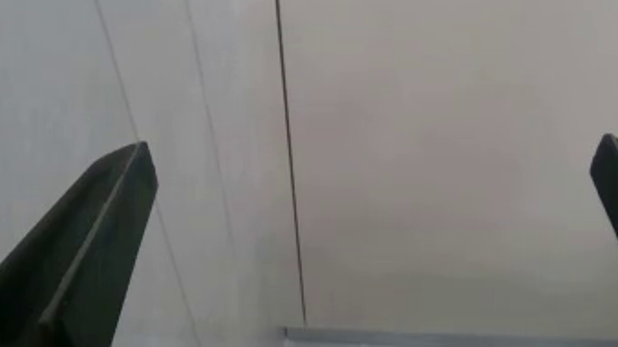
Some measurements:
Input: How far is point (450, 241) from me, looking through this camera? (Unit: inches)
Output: Approximately 27.6 in.
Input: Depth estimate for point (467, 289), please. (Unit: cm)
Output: Approximately 75.6 cm.
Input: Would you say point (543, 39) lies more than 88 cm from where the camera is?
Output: No.
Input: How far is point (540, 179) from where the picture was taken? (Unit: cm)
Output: Approximately 62.8 cm.
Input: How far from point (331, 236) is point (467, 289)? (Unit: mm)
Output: Approximately 197 mm.
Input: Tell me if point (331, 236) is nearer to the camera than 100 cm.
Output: Yes.
